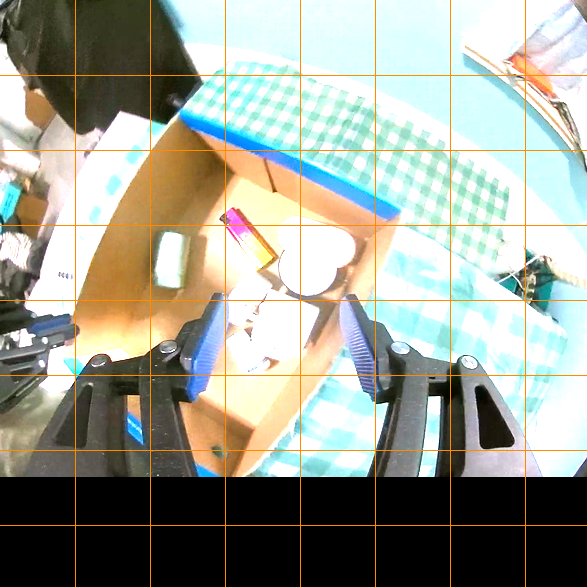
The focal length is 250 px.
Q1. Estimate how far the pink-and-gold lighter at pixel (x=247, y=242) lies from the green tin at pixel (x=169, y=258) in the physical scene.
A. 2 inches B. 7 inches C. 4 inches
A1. C

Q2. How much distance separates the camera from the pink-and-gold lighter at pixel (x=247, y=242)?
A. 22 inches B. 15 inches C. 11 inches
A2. C

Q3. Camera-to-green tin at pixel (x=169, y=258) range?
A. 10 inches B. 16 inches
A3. A

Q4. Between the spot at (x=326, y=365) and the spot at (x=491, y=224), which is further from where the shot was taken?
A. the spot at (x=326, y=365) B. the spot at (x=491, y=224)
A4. B

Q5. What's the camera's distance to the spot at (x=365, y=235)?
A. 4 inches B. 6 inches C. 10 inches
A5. C

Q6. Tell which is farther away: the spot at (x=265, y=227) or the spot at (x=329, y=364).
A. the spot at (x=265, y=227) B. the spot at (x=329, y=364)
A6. A

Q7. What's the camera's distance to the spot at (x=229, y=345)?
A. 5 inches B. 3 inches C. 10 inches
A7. C

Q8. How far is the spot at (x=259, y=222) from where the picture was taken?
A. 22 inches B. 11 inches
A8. B

